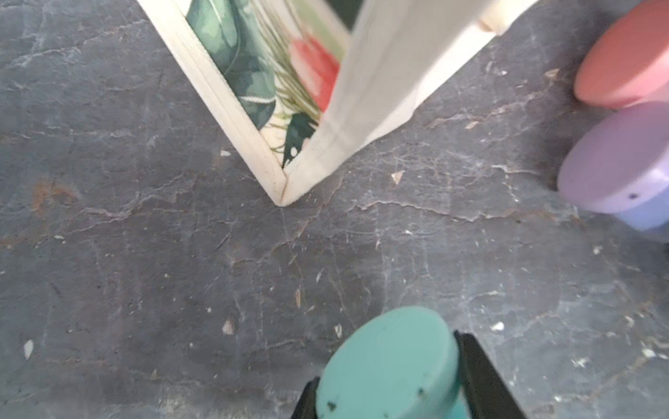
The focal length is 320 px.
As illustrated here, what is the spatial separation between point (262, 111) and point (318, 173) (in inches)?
1.17

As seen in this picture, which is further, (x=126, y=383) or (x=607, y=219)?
(x=607, y=219)

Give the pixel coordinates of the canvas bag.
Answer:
[412, 48]

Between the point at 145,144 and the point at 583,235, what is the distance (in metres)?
0.19

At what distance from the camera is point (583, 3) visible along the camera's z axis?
14.9 centimetres

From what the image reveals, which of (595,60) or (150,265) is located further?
(595,60)

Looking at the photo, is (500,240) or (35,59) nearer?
(35,59)

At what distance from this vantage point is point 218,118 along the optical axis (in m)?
0.11

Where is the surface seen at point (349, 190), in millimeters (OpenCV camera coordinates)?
(5, -7, 133)

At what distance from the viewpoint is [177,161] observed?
0.10m

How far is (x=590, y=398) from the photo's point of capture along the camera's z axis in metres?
0.16

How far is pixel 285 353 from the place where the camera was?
124mm

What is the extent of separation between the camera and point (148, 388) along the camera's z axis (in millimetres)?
103

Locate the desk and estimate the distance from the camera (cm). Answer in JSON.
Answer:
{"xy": [45, 269], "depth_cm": 8.8}

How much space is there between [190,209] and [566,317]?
16.4 cm

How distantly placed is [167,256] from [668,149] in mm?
167

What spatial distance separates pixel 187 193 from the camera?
107 mm

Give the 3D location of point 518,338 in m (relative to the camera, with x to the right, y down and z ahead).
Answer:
(0.076, 0.050, 0.144)

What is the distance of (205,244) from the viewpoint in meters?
0.11
